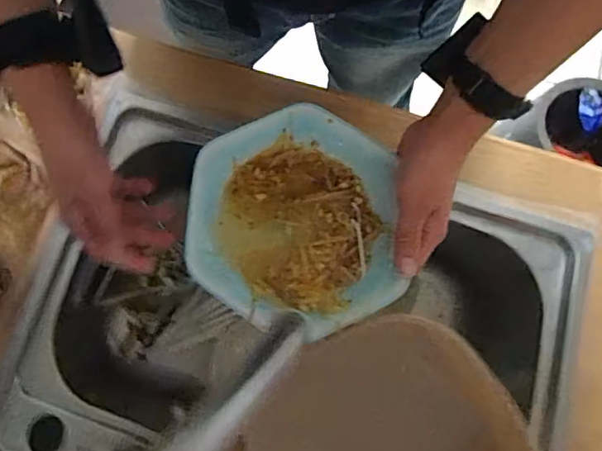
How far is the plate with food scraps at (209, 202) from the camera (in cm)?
49.4
